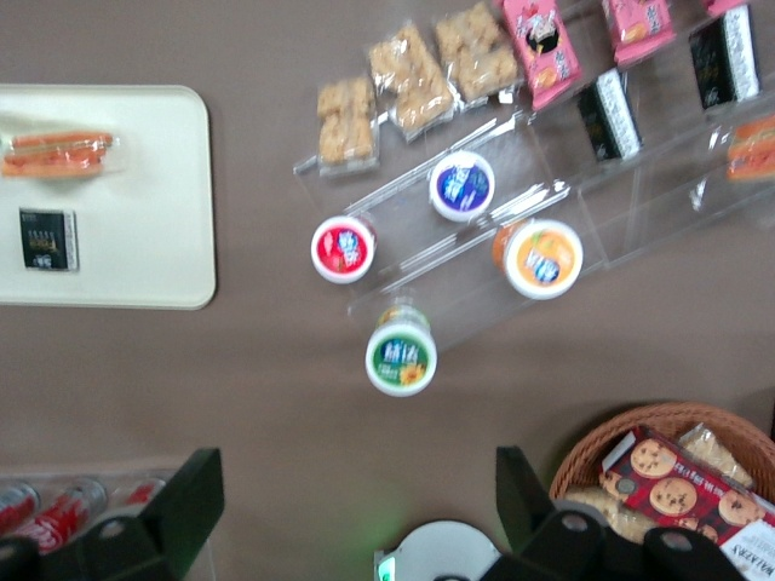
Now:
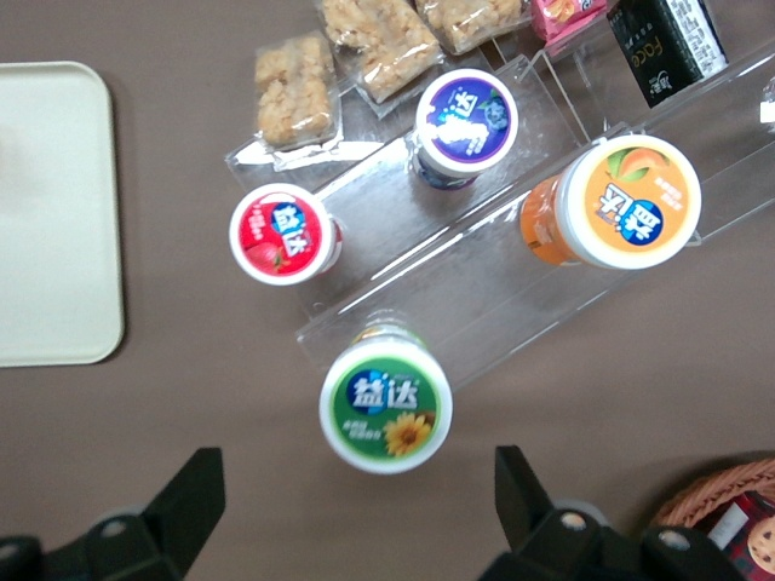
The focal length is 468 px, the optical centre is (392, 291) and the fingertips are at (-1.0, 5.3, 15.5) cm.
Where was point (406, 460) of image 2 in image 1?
[410, 386]
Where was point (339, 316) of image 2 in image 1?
[375, 297]
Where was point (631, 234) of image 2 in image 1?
[542, 276]
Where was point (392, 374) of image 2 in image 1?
[405, 341]
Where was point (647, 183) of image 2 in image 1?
[552, 249]
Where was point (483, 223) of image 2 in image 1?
[470, 244]
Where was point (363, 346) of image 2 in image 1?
[391, 326]
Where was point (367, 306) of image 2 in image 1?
[392, 292]
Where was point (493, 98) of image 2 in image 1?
[479, 172]
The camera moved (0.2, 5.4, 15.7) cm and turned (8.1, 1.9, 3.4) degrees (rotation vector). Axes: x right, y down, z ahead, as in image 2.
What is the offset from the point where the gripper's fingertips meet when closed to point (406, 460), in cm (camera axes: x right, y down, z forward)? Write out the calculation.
In image 1: (410, 386)
Lens distortion: small
Corrected for the turn = (410, 386) rotated by (-8.1, -1.9, -3.4) degrees = (403, 456)
Disparity in y = 456 - 460 = -4 px, too small to triangulate
Depth by eye ~ 19.0 cm
Right of the camera = (x - centre x) * depth / focal length = (406 - 392) * 19.0 / 468 = 0.6 cm
Down from the camera = (y - centre y) * depth / focal length = (460 - 291) * 19.0 / 468 = 6.9 cm
From the fingertips = (right, down, depth) - fingertips = (0.6, 6.9, 19.0) - (-1.0, 5.3, 15.5) = (1.6, 1.6, 3.5) cm
Would closing now pinch that exact spot? no
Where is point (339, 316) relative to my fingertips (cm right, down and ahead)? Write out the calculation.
In image 1: (375, 297)
Lens distortion: small
Corrected for the turn = (375, 297) rotated by (-8.1, -1.9, -3.4) degrees = (361, 365)
Disparity in y = 365 - 316 = 49 px
Pixels from centre = 365 - 291 = 74 px
Depth = (focal length * move down - pixels from centre * move ahead) / disparity = (468 * 5.4 - 74 * 15.7) / 49 = (2527.2 - 1161.8) / 49 = 1365.4 / 49 = 27.9 cm
Right of the camera = (x - centre x) * depth / focal length = (339 - 392) * 27.9 / 468 = -3.2 cm
Down from the camera = (y - centre y) * depth / focal length = (316 - 291) * 27.9 / 468 = 1.5 cm
From the fingertips = (right, down, depth) - fingertips = (-3.2, 1.5, 27.9) - (-1.0, 5.3, 15.5) = (-2.2, -3.8, 12.4) cm
Would closing now pinch that exact spot? no
